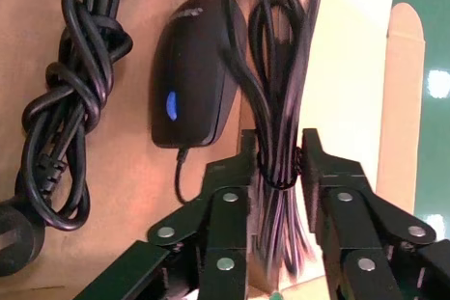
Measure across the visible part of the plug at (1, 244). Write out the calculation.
Real size ≈ 3.8 cm
Endpoints: (0, 203), (2, 276)
Size in the image = √((2 − 0)² + (276 − 203)²) = 73 px
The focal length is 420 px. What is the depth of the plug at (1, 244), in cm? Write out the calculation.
Depth = focal length × real size ÷ size in the image = 420 × 3.8 ÷ 73 = 21.9 cm
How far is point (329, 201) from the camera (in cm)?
11.1
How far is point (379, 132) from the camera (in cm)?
41.8
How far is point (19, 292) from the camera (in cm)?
23.1
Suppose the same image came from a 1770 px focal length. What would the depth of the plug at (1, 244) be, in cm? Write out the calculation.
Depth = focal length × real size ÷ size in the image = 1770 × 3.8 ÷ 73 = 92.1 cm
